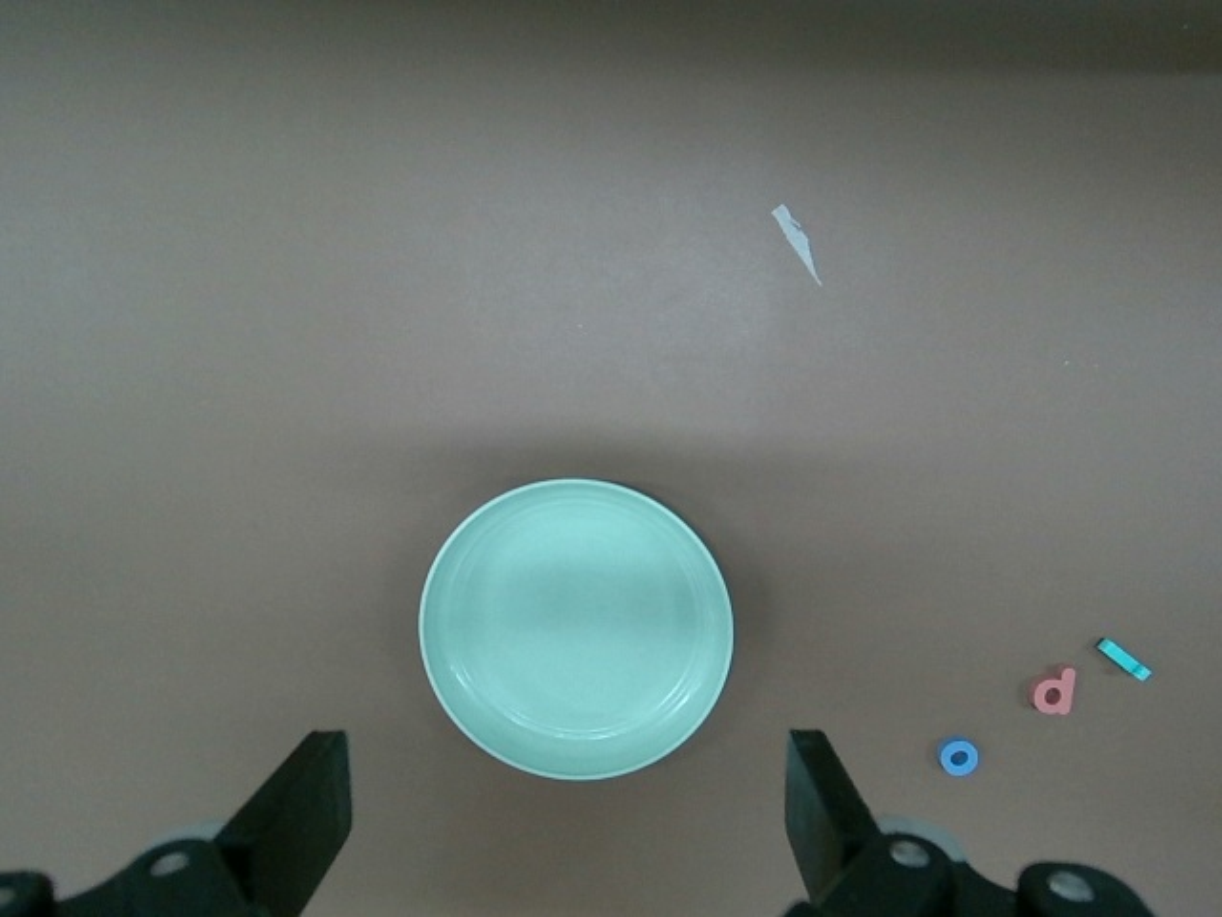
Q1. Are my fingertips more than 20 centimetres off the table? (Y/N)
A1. Y

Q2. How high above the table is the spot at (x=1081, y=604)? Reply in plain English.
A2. Its height is 0.0 centimetres.

